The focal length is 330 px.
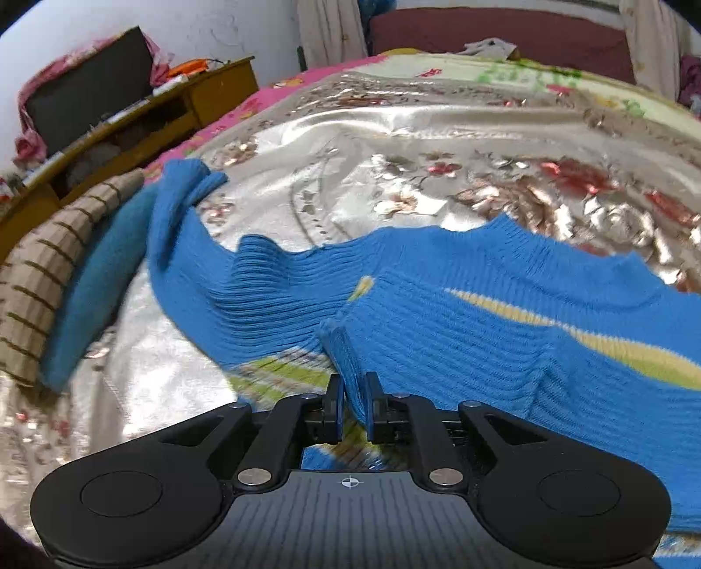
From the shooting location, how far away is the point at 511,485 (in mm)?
50

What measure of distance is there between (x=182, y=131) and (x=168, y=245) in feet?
3.499

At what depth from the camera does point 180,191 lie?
0.313 metres

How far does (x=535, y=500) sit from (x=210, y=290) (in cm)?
23.0

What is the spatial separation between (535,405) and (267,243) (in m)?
0.191

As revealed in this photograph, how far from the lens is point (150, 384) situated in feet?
0.651

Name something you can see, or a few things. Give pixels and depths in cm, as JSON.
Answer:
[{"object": "blue ribbed sweater", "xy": [482, 350], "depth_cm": 16.2}, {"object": "wooden desk", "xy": [175, 101], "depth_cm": 97.2}, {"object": "teal garment", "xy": [101, 272], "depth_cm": 26.8}, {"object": "shiny floral bedspread", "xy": [394, 145], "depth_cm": 36.2}]

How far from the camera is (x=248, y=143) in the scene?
0.454 metres

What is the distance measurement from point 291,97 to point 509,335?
760 millimetres

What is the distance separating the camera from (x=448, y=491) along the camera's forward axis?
0.053 metres

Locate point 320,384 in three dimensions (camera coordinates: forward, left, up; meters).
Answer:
(0.177, 0.017, -0.045)

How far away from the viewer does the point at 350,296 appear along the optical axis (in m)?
0.218

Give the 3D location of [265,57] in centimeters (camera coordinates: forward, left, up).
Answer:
(165.7, 56.9, 162.2)

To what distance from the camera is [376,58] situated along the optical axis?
36.78 inches

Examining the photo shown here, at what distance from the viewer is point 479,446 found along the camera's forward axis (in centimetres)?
7.0

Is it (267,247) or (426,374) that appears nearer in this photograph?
(426,374)

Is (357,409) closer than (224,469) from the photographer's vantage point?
No

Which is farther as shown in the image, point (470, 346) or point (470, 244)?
point (470, 244)
